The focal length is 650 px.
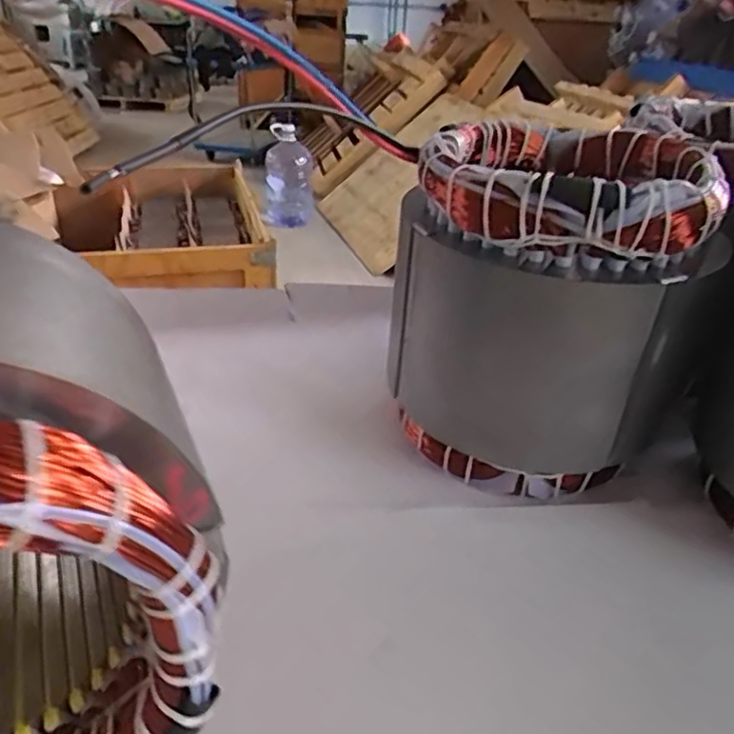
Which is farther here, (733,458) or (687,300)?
(733,458)

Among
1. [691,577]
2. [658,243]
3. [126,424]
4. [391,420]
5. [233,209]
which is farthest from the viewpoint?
[233,209]

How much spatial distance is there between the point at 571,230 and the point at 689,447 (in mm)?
146

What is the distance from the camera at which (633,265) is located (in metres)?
0.28

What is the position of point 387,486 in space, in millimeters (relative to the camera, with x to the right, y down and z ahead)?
(11, 63, 343)

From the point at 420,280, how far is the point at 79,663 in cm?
21.0

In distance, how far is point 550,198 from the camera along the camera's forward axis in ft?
0.85

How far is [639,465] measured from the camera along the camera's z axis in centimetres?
35.8

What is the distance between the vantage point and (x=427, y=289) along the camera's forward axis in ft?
1.02

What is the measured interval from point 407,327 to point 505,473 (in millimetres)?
91

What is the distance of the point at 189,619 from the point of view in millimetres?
154

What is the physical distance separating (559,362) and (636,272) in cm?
4.9

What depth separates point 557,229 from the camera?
10.38 inches

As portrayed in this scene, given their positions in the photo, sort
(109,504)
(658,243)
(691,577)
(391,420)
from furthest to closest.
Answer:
1. (391,420)
2. (691,577)
3. (658,243)
4. (109,504)

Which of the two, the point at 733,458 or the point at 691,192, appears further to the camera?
the point at 733,458

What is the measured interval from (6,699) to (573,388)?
24.1cm

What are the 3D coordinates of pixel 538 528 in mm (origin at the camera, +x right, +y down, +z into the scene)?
(86, 81, 323)

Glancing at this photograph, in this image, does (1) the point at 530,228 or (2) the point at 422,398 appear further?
(2) the point at 422,398

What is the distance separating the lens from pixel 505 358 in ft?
0.97

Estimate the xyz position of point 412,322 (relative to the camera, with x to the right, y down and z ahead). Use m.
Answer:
(0.023, -0.023, 0.329)

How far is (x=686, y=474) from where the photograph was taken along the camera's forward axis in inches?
13.50

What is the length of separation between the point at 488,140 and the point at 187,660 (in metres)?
0.30

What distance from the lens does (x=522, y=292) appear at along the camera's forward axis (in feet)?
0.90
